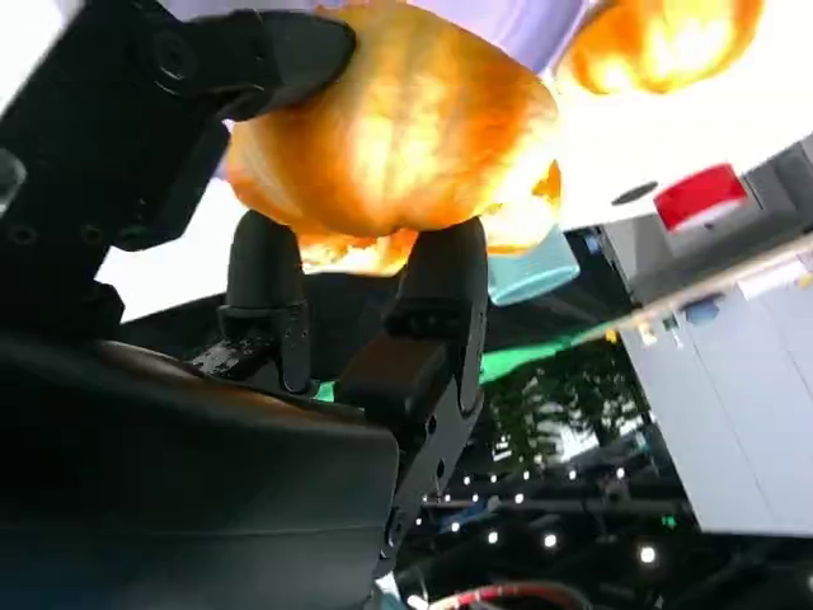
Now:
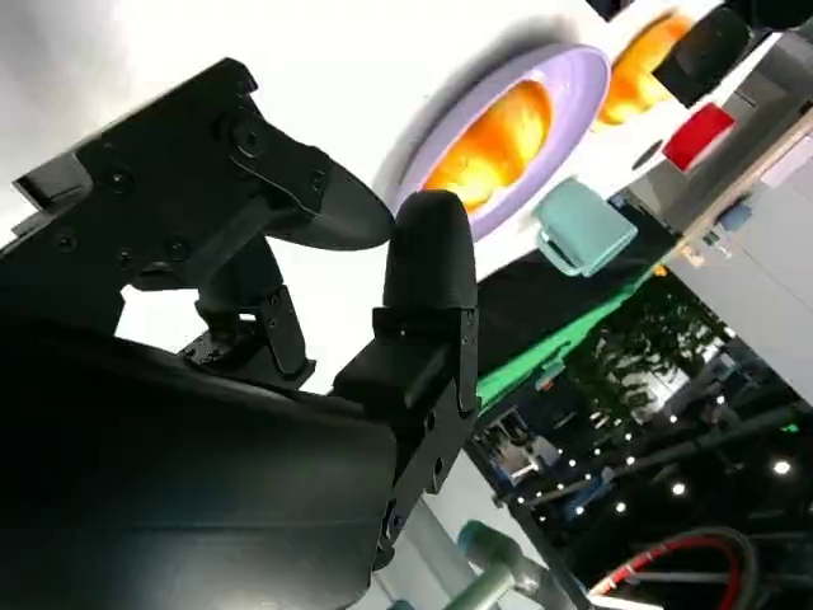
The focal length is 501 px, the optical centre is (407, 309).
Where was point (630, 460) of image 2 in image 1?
[519, 498]
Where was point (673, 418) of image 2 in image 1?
[573, 474]
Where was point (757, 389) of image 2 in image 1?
[656, 475]
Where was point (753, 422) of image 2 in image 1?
[640, 503]
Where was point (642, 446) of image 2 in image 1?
[534, 489]
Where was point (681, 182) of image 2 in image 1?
[665, 255]
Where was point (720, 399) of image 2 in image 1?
[620, 473]
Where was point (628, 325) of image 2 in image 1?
[564, 375]
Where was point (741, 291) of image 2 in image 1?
[678, 382]
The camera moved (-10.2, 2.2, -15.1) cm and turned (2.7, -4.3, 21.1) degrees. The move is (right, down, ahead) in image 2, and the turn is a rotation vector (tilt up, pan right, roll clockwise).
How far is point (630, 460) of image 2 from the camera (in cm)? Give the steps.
Same point in image 1: (519, 498)
Lens distortion: small
With the camera's turn undone = (519, 498) rotated by (-2.7, 4.3, -21.1) degrees = (629, 467)
Shift in y = 467 - 460 = 7 px, too small to triangulate
Depth by eye: about 437.0 cm
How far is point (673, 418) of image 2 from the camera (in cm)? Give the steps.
Same point in image 1: (573, 474)
Lens distortion: small
With the camera's turn undone = (573, 474) rotated by (-2.7, 4.3, -21.1) degrees = (673, 424)
Shift in y = 424 - 418 = 6 px, too small to triangulate
Depth by eye: about 423.8 cm
